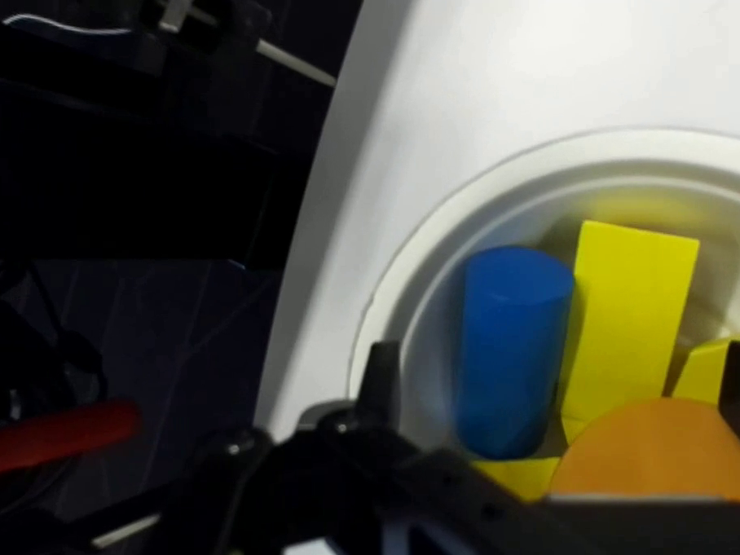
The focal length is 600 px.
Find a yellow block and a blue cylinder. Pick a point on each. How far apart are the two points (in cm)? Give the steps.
Yellow block: at (630, 317), depth ~ 16.6 cm
Blue cylinder: at (511, 358), depth ~ 16.2 cm
Difference in the image plane ~ 3.5 cm
Depth difference = 16.6 - 16.2 = 0.4 cm
Distance = sqrt(difference in the image plane**2 + depth difference**2) = sqrt(3.5**2 + 0.4**2) = 3.5 cm
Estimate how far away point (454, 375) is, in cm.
19.2
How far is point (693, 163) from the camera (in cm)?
14.2
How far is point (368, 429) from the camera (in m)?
0.113
